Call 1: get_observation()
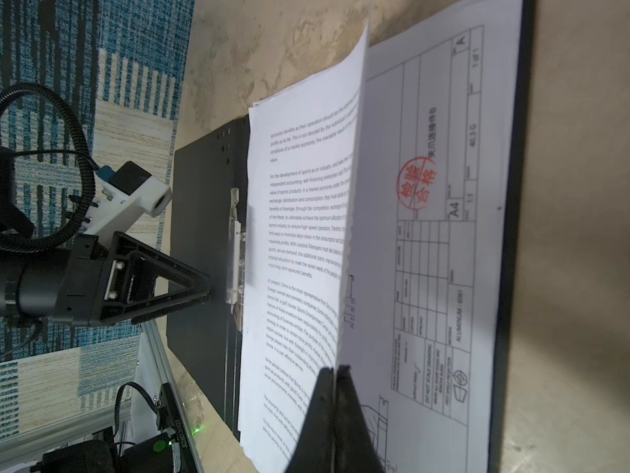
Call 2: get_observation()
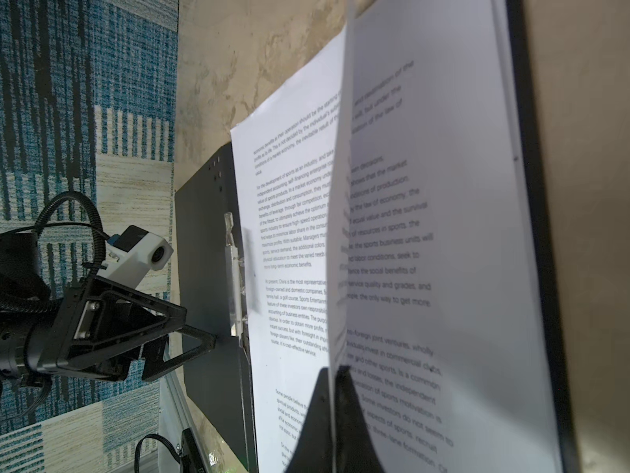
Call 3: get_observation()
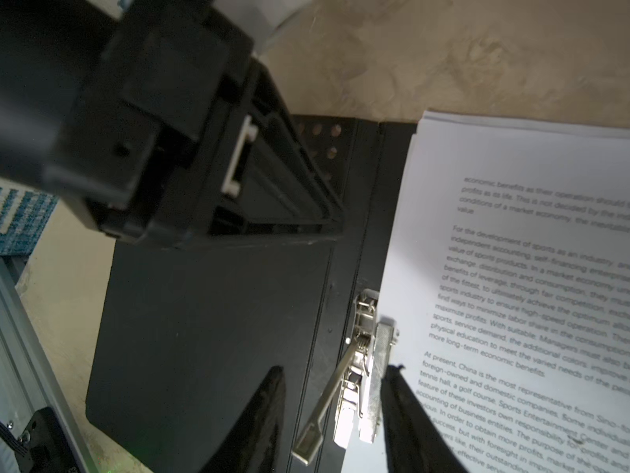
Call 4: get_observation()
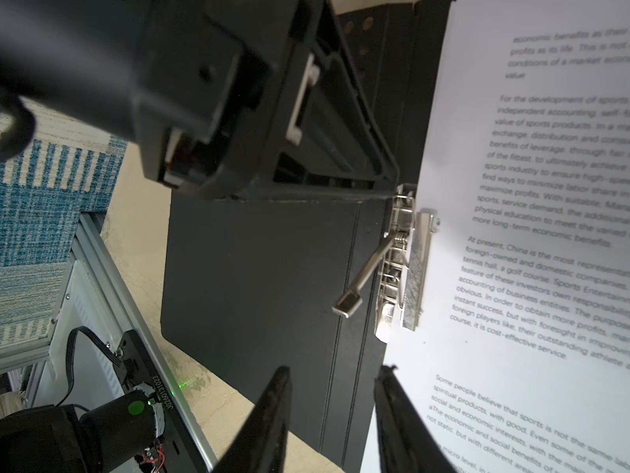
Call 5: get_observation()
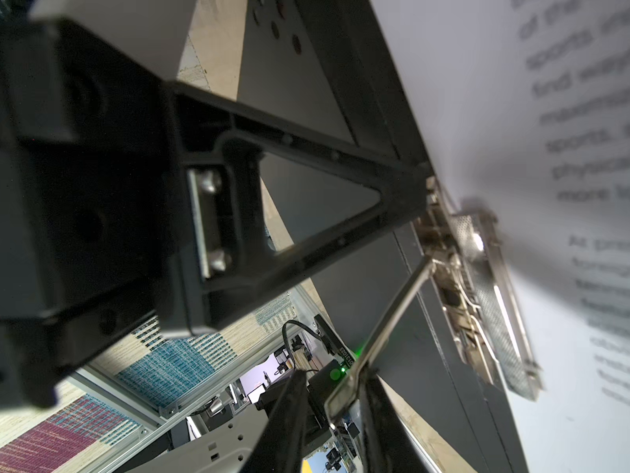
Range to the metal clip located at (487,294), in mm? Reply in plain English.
The depth is 96 mm.

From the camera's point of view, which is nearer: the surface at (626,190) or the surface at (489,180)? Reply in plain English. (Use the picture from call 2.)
The surface at (626,190) is in front.

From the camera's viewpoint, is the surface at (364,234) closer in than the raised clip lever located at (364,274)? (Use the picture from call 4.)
No.

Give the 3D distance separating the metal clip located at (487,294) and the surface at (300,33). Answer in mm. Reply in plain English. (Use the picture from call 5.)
Best guess: 135 mm.

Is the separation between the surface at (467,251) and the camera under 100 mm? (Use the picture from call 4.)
No.

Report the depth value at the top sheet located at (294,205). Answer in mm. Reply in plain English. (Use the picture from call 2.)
I'd say 191 mm.

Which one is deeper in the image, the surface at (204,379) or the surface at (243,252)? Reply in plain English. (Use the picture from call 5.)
Farther: the surface at (204,379)

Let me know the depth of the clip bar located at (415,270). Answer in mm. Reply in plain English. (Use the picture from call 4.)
The clip bar located at (415,270) sits about 167 mm away.

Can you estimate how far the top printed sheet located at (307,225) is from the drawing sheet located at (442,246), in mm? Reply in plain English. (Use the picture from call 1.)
Somewhere around 100 mm.

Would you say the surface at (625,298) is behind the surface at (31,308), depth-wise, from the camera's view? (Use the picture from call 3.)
No.

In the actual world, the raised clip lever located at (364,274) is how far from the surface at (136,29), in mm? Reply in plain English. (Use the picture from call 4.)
Around 121 mm.

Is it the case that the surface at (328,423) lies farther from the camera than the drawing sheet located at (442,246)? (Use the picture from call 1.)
No.

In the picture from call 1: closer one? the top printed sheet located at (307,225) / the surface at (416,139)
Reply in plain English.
Should be the surface at (416,139).

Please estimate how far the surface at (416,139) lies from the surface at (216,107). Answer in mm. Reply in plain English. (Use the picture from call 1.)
Around 288 mm.

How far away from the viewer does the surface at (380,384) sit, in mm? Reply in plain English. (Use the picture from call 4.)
Close to 87 mm.

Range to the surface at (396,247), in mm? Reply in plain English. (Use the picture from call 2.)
Depth: 125 mm.

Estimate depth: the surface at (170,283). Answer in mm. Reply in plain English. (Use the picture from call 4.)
Approximately 328 mm.

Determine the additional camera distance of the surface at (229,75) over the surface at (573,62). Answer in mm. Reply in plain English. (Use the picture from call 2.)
Looks like 203 mm.

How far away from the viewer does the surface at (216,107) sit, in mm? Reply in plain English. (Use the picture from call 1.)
It's roughly 340 mm from the lens.

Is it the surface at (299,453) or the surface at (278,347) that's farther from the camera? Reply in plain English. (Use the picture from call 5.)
The surface at (278,347), I'd say.

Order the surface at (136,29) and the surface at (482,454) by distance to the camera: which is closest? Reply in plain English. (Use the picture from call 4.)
The surface at (136,29), I think.

